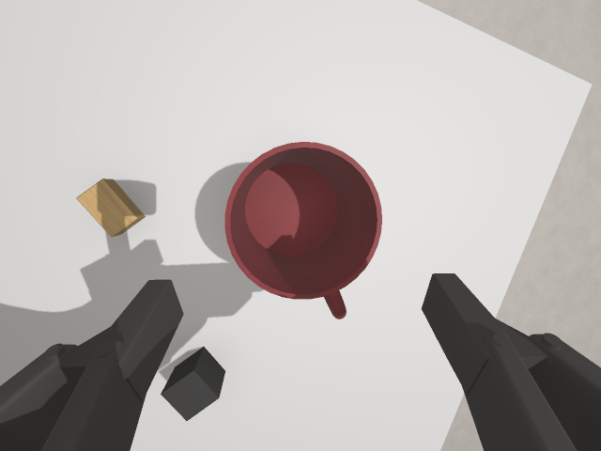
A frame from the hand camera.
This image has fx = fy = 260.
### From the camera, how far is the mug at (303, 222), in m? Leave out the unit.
0.24

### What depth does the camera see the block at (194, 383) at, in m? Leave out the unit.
0.22

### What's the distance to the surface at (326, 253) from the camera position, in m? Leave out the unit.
0.22

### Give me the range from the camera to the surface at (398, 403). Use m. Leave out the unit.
0.28

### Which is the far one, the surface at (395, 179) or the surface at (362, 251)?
surface at (395, 179)

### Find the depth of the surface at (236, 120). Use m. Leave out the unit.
0.22

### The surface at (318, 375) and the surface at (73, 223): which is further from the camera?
surface at (318, 375)

